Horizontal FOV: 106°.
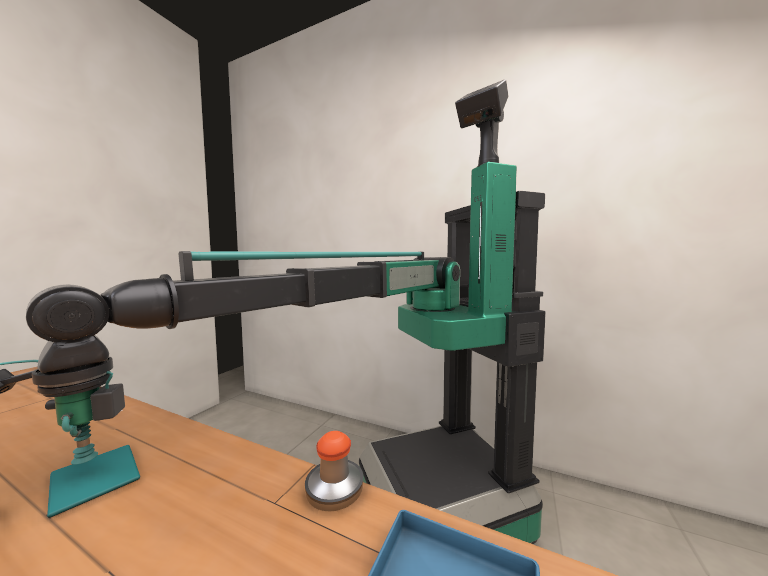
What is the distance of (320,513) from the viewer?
1.067ft

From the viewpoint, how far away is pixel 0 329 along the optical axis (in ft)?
3.909

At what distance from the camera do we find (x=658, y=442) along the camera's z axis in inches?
47.81

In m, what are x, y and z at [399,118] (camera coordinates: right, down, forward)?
(0.084, -0.921, 1.569)

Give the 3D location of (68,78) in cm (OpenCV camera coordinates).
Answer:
(-146.7, -97.4, 134.3)

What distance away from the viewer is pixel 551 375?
1.363 meters

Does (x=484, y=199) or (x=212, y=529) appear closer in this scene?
(x=212, y=529)

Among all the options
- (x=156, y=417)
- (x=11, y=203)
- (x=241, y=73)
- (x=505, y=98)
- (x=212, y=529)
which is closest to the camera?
(x=212, y=529)

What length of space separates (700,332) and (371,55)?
6.634ft

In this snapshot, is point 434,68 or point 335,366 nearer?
point 434,68

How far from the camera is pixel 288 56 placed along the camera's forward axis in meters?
1.843

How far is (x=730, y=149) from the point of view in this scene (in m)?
1.053

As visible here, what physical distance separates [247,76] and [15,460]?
2375 mm

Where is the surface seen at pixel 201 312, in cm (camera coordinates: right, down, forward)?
(-28.3, 3.8, 44.8)

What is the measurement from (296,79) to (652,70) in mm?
1814

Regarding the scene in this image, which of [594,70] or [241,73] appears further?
[241,73]

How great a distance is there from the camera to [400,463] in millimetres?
1106

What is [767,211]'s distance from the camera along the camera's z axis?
3.370ft

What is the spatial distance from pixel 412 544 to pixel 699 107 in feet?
5.495

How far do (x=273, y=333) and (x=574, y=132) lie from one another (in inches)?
82.64

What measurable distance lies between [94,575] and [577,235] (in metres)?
1.583

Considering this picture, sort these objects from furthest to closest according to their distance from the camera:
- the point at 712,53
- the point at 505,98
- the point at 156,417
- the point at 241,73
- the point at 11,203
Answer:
the point at 241,73 → the point at 11,203 → the point at 712,53 → the point at 505,98 → the point at 156,417

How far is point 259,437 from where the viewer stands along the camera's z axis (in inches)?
66.46
